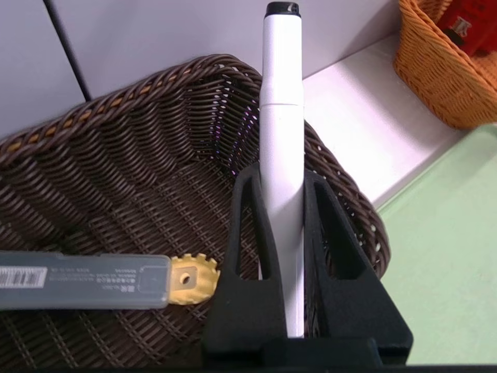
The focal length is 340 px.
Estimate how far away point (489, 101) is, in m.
0.335
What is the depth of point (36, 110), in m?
0.196
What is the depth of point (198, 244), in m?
0.290
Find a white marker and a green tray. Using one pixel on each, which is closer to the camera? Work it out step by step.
White marker: pixel (281, 119), depth ≈ 15.5 cm
Green tray: pixel (484, 249), depth ≈ 34.8 cm
Compare the depths: 15.5 < 34.8
Answer: white marker
